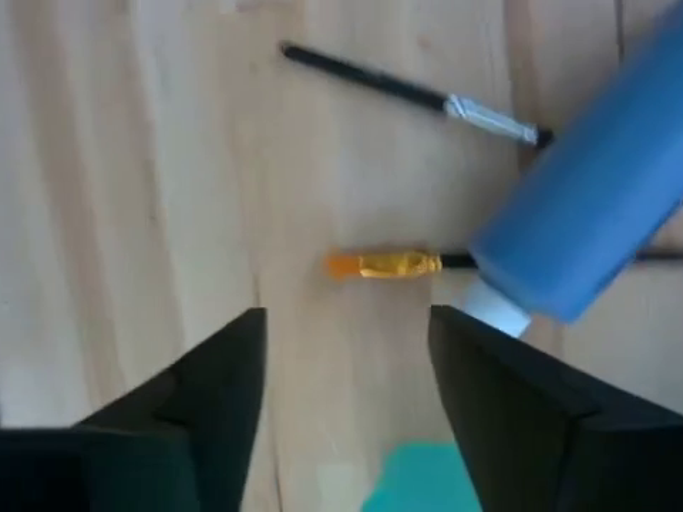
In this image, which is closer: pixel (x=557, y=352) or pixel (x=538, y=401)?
pixel (x=538, y=401)
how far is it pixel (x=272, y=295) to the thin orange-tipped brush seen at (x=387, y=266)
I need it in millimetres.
62
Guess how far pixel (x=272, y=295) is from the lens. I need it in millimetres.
239
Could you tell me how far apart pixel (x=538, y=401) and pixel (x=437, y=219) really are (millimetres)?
156
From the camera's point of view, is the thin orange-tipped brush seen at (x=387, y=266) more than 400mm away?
No
